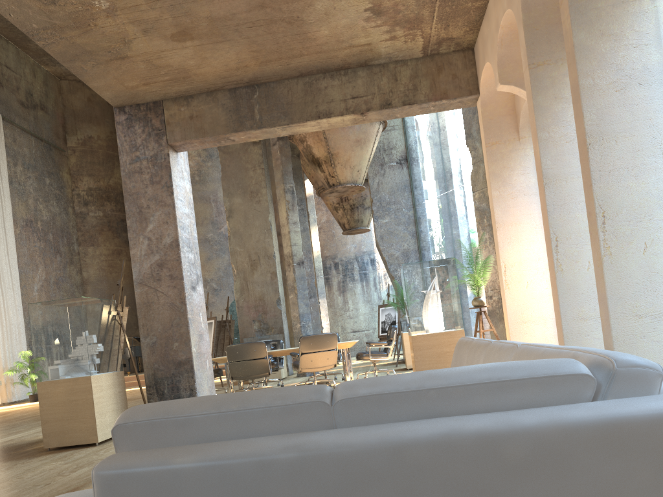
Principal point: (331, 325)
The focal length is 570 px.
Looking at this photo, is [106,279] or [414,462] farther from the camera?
[106,279]

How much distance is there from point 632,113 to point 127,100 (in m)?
5.44

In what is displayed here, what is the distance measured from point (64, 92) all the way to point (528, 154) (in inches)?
804

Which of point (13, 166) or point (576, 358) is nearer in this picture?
point (576, 358)

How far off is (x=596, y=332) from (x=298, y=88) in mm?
4297

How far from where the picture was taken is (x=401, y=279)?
41.4ft

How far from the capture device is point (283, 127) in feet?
21.8

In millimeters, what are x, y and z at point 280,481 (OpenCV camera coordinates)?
(-103, 318, 1158)

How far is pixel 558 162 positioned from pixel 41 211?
18680mm

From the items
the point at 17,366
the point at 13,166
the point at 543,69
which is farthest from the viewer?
the point at 13,166

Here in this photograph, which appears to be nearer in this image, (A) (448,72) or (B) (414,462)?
(B) (414,462)

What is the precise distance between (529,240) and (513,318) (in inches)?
35.3

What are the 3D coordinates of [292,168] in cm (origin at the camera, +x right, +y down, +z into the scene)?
(-99, -403, 1460)

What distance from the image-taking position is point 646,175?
350 cm

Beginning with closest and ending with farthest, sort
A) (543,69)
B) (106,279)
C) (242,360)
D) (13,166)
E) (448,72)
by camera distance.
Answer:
(543,69) → (448,72) → (242,360) → (13,166) → (106,279)

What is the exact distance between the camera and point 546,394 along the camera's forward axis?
123 centimetres

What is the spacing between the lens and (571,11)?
355 centimetres

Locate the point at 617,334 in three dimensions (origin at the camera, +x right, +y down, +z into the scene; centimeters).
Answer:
(176, 6, 351)

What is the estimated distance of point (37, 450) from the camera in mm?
6076

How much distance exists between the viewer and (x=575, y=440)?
3.63ft

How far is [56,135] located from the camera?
67.5 feet

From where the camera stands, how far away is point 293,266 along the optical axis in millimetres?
12710

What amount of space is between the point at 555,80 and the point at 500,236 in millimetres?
2143
